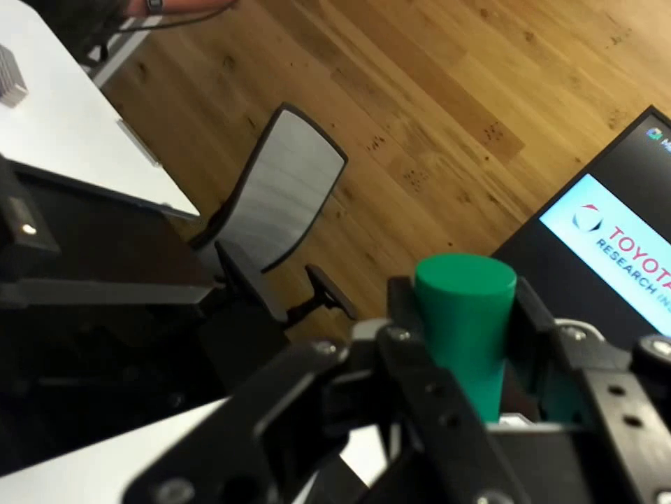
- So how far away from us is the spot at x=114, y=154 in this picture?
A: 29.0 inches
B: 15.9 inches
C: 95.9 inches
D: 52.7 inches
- B
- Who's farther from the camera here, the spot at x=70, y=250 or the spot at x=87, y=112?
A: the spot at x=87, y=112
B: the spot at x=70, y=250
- A
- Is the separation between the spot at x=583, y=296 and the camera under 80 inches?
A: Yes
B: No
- A
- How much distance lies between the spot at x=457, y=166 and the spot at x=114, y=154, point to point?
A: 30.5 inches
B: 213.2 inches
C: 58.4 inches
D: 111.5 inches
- C
